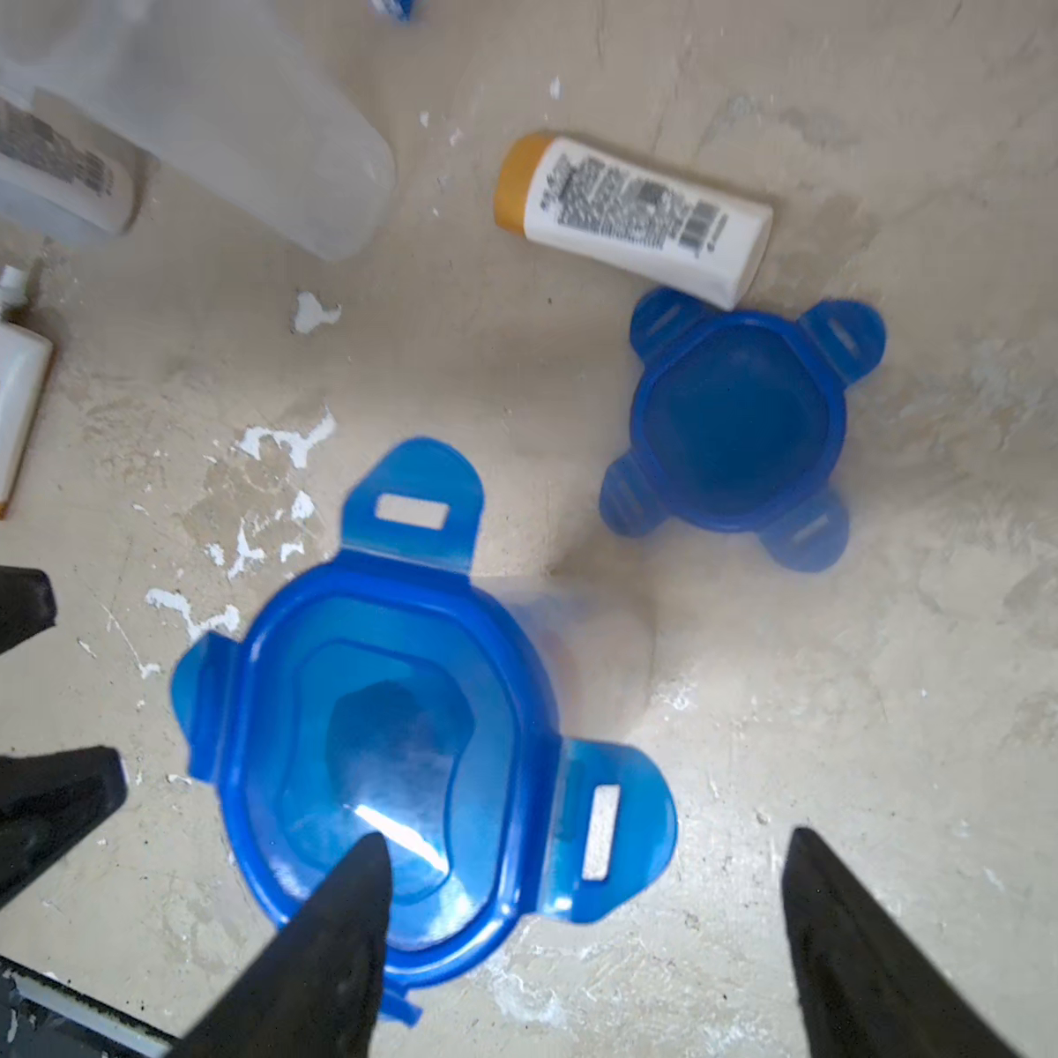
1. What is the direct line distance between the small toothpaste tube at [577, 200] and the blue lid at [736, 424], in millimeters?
Between the small toothpaste tube at [577, 200] and the blue lid at [736, 424], the distance is 110 mm.
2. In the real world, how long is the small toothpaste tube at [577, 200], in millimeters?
The true length of the small toothpaste tube at [577, 200], not its pixel size, is 121 mm.
